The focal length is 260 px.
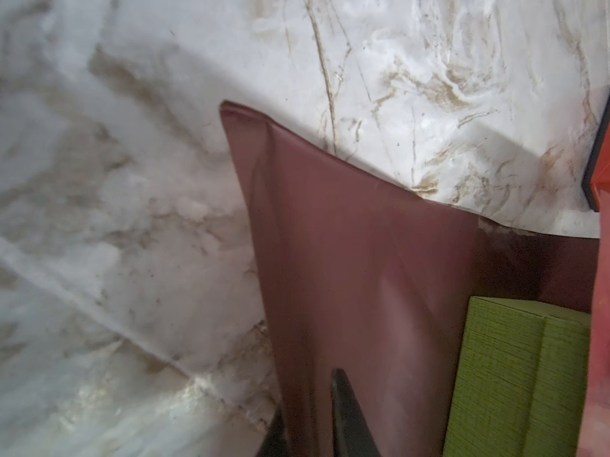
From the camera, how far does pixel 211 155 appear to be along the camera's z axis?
0.357 ft

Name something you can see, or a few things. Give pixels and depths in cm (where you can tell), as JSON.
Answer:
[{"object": "maroon paper", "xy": [355, 257]}, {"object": "olive-green gift box", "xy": [514, 376], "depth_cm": 16.2}]

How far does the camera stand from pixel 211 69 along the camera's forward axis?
0.353 ft

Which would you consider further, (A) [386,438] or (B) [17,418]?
(A) [386,438]

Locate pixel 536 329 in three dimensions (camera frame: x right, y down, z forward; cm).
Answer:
(15.4, 6.3, 15.7)

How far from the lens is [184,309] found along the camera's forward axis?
107mm

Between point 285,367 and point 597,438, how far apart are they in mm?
173

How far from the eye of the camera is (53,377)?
0.09m

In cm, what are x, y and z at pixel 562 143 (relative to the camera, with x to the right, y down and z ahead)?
(27.3, -8.4, 25.9)

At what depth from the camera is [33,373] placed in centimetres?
8.8

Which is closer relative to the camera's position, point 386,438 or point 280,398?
point 280,398

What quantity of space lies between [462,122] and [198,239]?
189 millimetres

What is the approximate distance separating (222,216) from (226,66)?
5.7 cm

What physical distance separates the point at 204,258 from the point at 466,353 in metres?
0.21

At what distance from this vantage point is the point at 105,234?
0.10 metres

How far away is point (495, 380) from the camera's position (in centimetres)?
17.1

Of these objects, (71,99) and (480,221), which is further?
(480,221)

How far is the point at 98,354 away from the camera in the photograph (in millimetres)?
95
